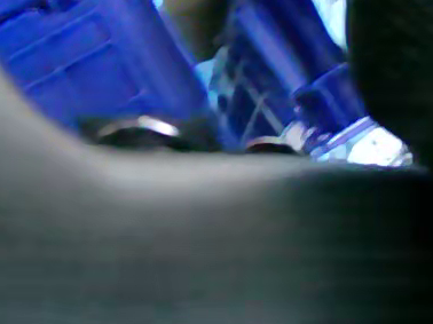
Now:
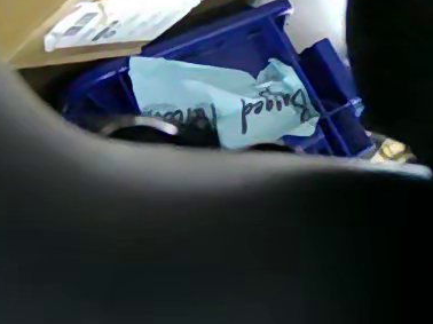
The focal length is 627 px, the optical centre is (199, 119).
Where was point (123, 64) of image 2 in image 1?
out of view
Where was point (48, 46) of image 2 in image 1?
out of view
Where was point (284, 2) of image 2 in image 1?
out of view
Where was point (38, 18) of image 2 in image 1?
out of view
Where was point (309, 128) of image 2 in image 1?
out of view
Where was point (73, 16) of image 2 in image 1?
out of view
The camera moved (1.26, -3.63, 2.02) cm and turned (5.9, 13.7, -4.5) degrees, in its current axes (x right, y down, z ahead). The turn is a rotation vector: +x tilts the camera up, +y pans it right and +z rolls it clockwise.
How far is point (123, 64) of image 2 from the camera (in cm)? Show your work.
In image 1: out of view, so can't triangulate
Depth ≈ 41.9 cm
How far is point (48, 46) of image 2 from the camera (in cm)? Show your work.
In image 1: out of view, so can't triangulate
Depth ≈ 27.8 cm
